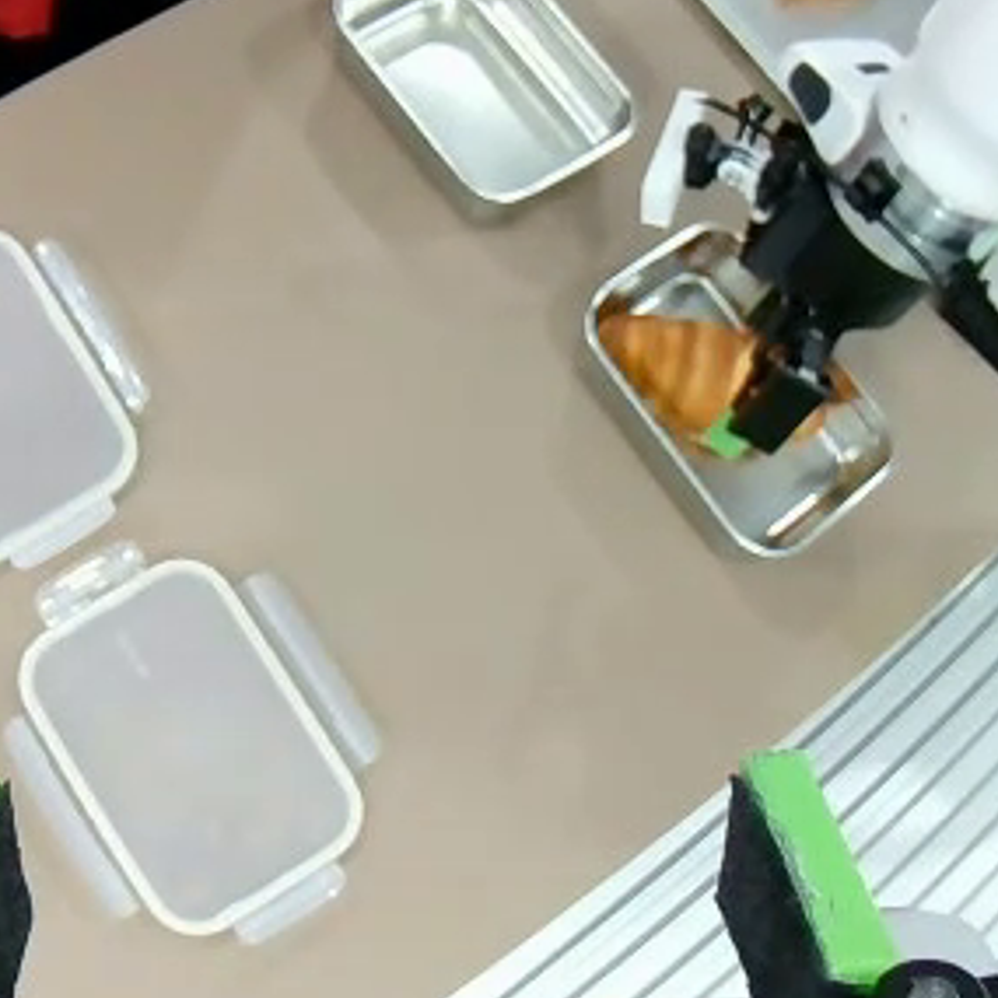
Question: Does the container at <190, 733> have a width larger than 9 cm? True or false?
Answer: true

Question: Depth comparison between the container at <190, 733> and the tray at <470, 57>: which is farther?
Answer: tray

